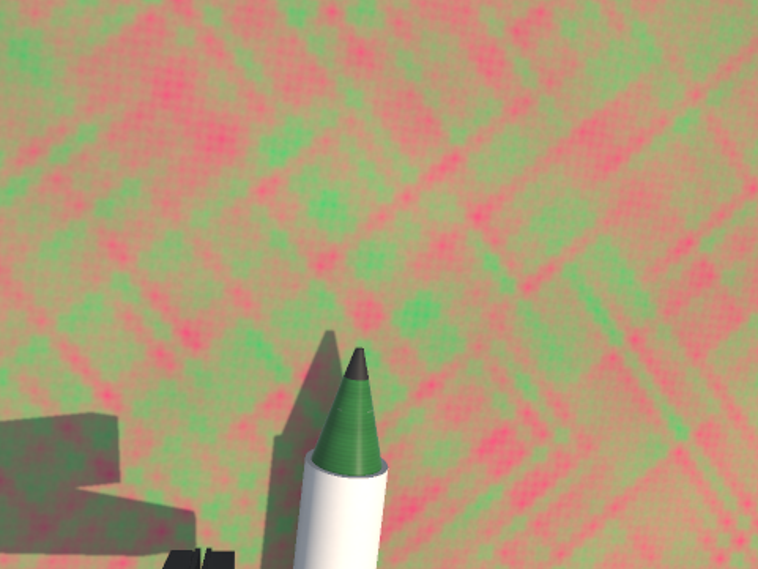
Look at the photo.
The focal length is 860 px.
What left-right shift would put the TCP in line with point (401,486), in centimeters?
right by 3.0
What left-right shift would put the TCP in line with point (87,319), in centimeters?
left by 1.7
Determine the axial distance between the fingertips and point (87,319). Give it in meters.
0.006
